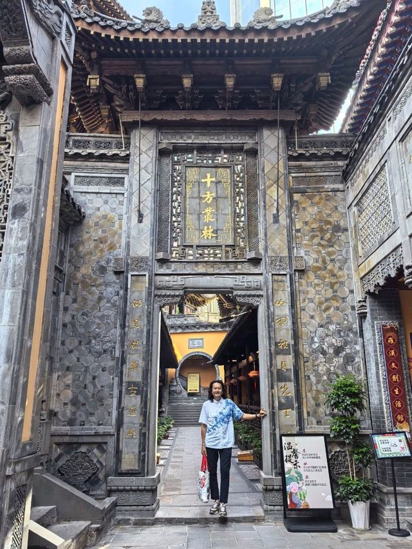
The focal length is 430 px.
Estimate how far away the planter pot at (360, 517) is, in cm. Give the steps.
Edges: (359, 501), (359, 530)
Real size ≈ 38.0 cm
Size in pixels = 530 − 501 = 29 px
Depth = focal length × real size ÷ size in pixels = 430 × 38.0 ÷ 29 = 563.4 cm
